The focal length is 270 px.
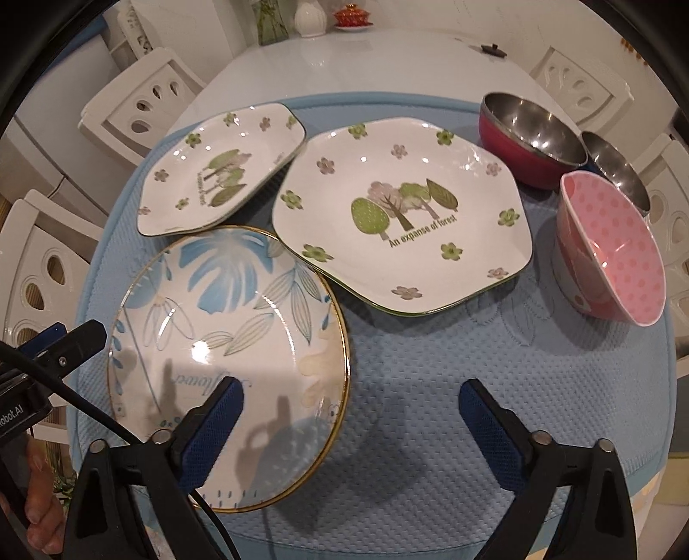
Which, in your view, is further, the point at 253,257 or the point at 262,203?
the point at 262,203

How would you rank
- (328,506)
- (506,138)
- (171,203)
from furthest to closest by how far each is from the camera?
(171,203) > (506,138) > (328,506)

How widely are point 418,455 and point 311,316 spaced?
10.8cm

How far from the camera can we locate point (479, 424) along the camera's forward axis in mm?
85

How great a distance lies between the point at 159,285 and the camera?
0.172 meters

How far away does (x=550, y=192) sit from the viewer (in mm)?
191

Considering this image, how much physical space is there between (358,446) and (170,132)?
1.723 feet

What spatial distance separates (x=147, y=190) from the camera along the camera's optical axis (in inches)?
8.11

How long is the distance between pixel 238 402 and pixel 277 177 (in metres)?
0.199

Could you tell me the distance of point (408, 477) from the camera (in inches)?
5.32

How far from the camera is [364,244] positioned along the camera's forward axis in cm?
18.7

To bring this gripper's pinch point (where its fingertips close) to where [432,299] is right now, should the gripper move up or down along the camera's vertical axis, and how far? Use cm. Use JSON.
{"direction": "up", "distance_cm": 4.0}

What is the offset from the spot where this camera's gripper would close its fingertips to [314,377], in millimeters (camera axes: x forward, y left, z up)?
(25, 20, -6)

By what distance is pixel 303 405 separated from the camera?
15.3 cm

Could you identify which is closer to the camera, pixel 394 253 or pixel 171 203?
pixel 394 253

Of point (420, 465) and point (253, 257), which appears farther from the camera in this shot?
point (253, 257)

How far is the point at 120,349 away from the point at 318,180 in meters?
0.211

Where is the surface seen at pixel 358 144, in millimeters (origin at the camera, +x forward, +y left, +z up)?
(204, -11, 143)

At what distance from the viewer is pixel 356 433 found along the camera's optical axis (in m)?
0.148

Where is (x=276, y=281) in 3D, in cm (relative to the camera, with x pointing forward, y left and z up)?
(17.5, 4.7, 1.7)

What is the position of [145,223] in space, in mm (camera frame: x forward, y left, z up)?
(187, 186, 77)

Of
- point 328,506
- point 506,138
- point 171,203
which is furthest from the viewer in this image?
point 171,203

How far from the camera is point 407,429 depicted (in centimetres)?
14.5

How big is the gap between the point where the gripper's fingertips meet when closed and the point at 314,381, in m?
0.033

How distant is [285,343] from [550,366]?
0.612 feet

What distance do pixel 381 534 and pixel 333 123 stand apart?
36.4cm

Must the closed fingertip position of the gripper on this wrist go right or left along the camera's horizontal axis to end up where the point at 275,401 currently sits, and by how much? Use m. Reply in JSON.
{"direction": "left", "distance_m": 0.046}
